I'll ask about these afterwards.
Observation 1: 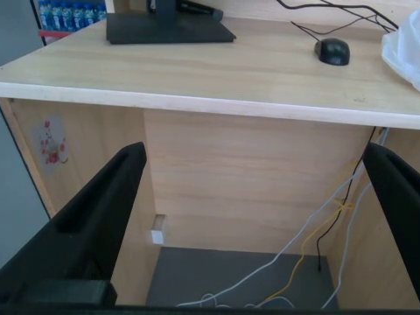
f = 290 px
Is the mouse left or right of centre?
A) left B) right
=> B
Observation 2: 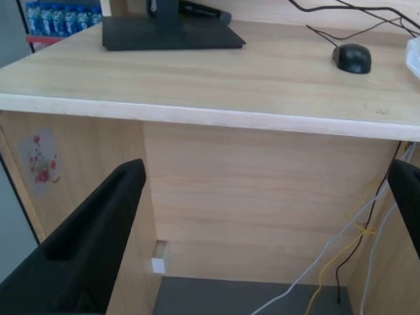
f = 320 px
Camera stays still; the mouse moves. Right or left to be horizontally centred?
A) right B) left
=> B
